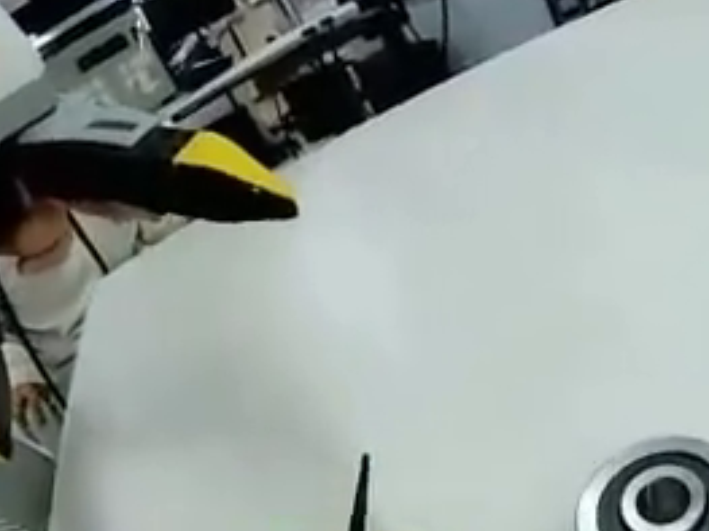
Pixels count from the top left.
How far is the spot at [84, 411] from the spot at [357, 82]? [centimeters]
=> 291.2 cm.
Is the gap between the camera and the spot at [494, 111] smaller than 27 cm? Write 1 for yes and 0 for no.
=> 0
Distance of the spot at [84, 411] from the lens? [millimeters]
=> 312 mm.
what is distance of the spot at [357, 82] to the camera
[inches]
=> 118.5 in.
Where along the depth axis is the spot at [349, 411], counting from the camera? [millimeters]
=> 214 mm.
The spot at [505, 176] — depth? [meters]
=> 0.338 m.
